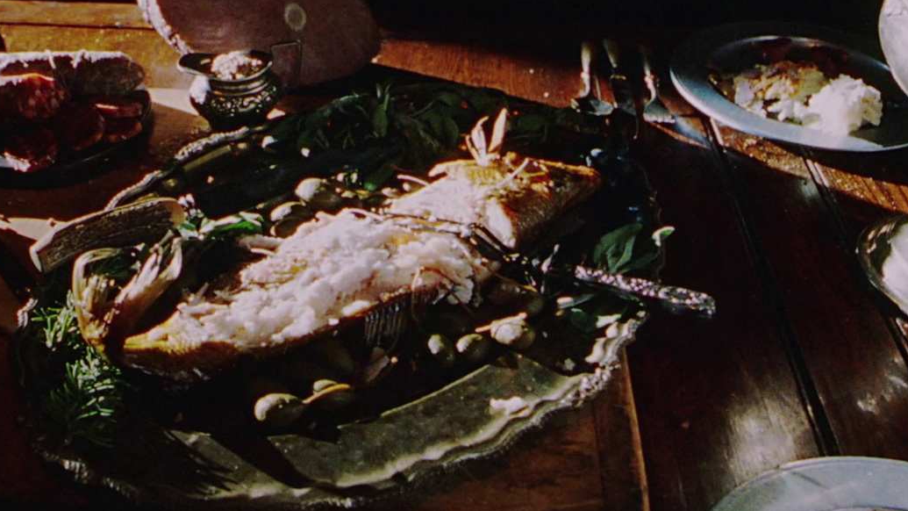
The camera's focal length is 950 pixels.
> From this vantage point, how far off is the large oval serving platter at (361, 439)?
25.4 in
